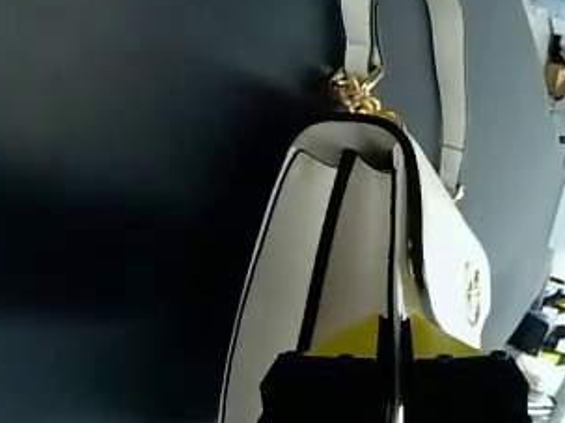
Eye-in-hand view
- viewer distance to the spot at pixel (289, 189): 14 centimeters
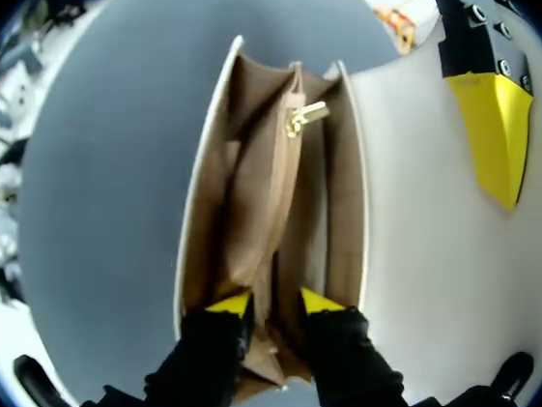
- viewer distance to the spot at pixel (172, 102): 18 centimeters
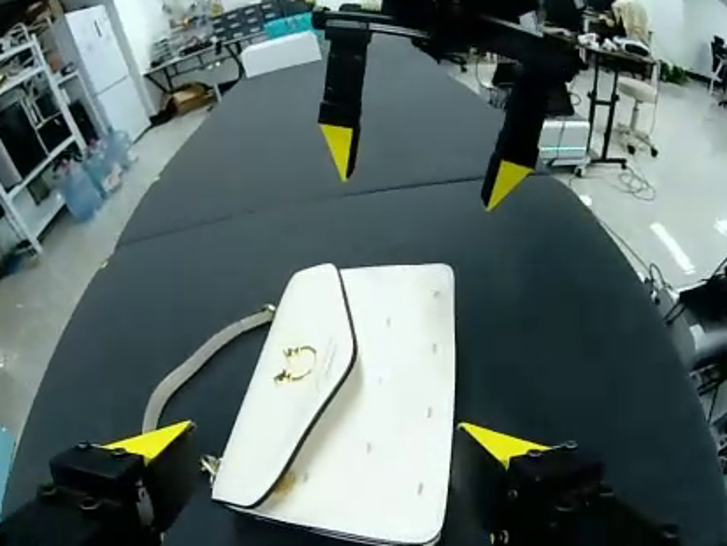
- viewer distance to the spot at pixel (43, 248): 239 centimeters
